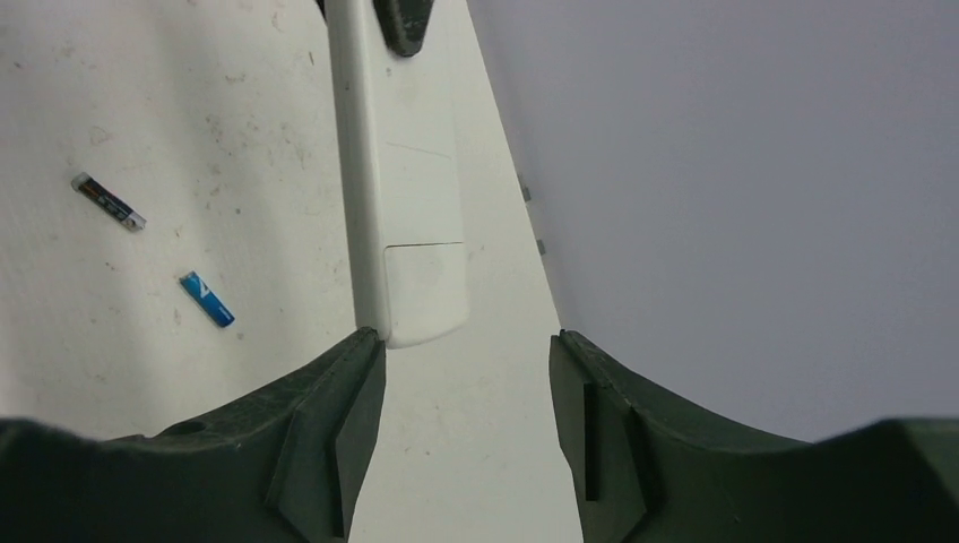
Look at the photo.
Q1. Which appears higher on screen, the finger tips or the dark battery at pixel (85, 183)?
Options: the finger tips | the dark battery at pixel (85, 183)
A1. the dark battery at pixel (85, 183)

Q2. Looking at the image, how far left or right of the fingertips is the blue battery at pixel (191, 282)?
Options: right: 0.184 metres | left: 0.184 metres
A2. left: 0.184 metres

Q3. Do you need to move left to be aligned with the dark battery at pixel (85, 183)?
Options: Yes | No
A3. Yes

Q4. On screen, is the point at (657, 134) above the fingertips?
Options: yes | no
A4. yes

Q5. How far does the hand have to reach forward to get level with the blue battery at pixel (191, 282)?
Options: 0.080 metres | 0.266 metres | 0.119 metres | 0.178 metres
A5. 0.119 metres

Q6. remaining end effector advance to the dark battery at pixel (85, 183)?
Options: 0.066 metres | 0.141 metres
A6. 0.141 metres

